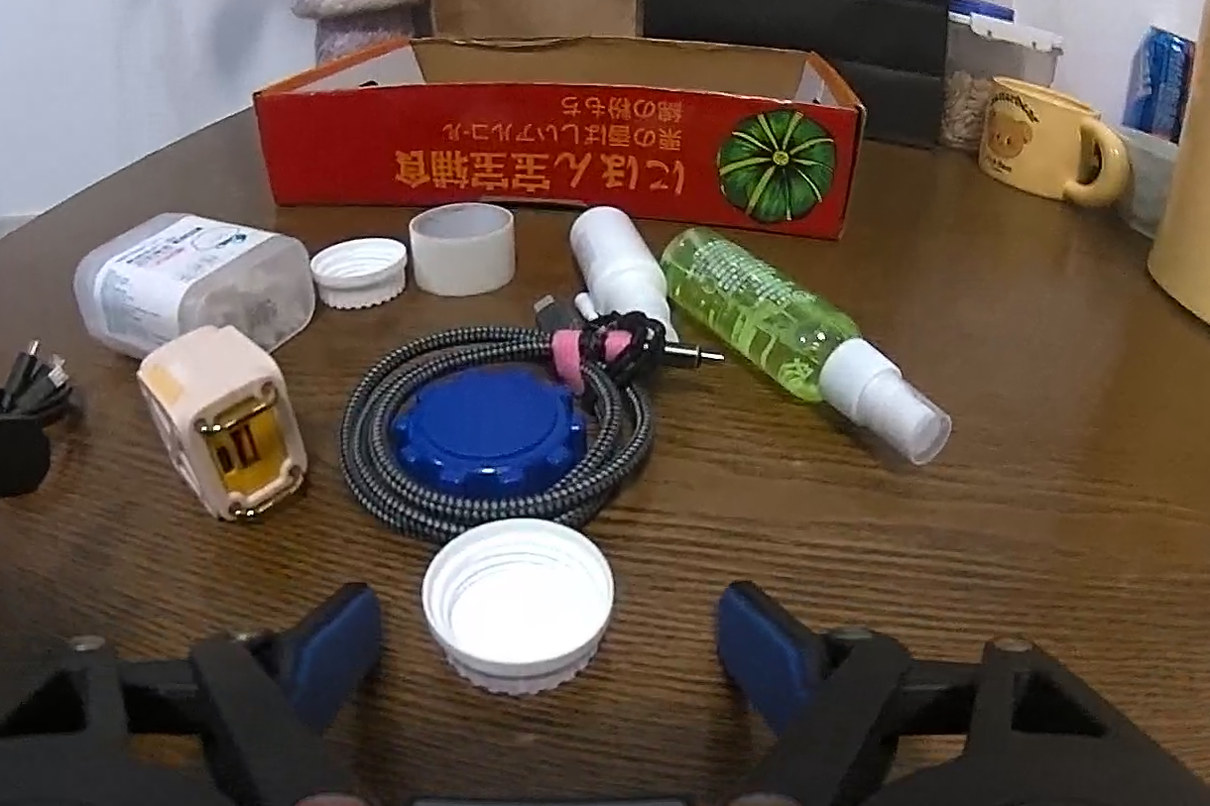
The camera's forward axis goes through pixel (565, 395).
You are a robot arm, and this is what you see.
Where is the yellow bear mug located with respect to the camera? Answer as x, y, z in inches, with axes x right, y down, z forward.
14.4, -8.4, 17.0

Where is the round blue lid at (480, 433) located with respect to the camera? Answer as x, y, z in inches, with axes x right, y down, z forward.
-0.8, 0.1, 7.8

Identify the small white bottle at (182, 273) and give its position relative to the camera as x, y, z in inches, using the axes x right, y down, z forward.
-5.2, -2.1, 9.3

